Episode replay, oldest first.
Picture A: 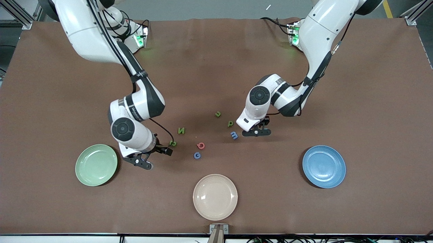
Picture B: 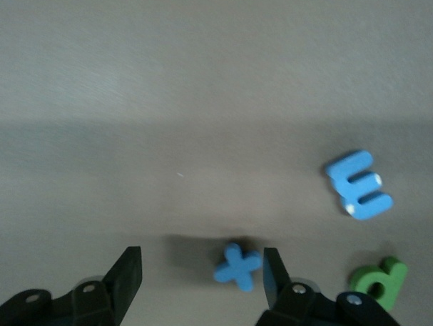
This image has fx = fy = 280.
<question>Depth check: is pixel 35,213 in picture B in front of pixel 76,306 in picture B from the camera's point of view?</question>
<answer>no</answer>
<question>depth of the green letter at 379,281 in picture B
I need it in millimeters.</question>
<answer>158 millimeters</answer>
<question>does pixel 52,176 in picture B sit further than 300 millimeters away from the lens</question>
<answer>no</answer>
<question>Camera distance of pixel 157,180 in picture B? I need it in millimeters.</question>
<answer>164 millimeters</answer>
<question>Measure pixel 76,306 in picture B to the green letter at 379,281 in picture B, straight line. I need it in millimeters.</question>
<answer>158 millimeters</answer>
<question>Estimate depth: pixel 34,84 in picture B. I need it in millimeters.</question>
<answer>159 millimeters</answer>
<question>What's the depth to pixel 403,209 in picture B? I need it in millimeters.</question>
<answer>157 millimeters</answer>
